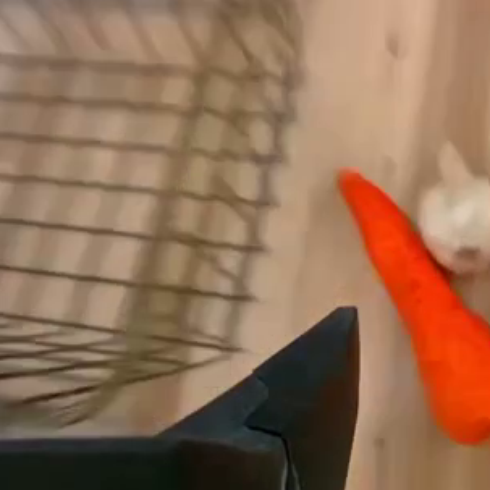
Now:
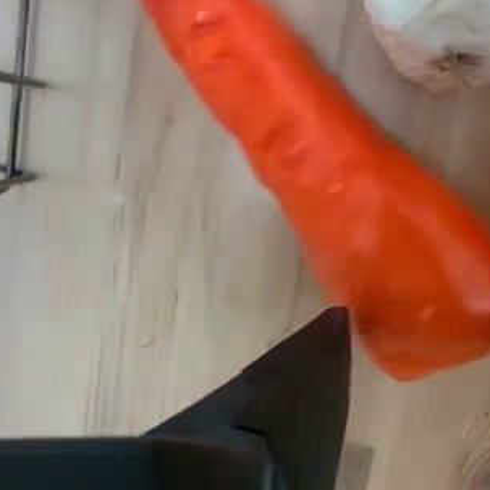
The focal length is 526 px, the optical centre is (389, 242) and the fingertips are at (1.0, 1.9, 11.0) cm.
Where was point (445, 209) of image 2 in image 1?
[487, 332]
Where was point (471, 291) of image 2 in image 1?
out of view
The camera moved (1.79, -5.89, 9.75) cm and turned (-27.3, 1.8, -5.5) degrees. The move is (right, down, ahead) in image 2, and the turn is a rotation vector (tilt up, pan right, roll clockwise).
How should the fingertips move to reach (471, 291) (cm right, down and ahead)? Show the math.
Match in image 1: out of view, so can't triangulate
Depth by eye ≈ 11.2 cm
Right of the camera = (x - centre x) × depth / focal length = (471 - 389) × 11.2 / 526 = 1.7 cm
Down from the camera = (y - centre y) × depth / focal length = (291 - 242) × 11.2 / 526 = 1.0 cm
From the fingertips = (right, down, depth) - fingertips = (1.7, 1.0, 11.2) - (1.0, 1.9, 11.0) = (0.7, -0.9, 0.2) cm
If I closed now, would that point be between the fingertips? maybe
